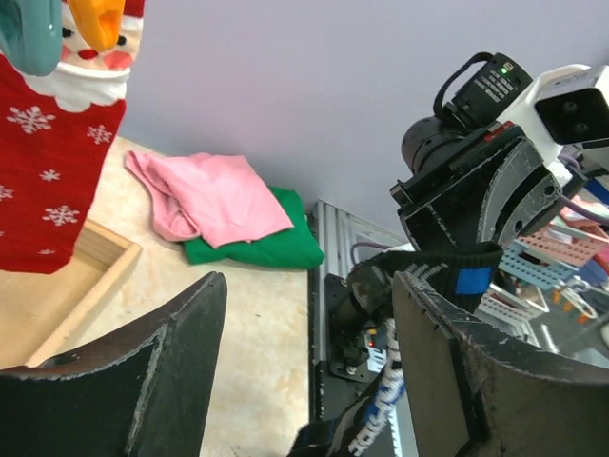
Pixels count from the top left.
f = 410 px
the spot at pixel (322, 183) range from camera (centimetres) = 88.5
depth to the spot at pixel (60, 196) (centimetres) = 31.3
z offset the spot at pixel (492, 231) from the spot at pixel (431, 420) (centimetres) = 16.1
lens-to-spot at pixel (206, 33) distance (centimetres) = 69.0
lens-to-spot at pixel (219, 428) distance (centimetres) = 47.4
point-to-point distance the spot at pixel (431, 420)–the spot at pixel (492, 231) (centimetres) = 18.9
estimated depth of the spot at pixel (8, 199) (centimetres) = 29.4
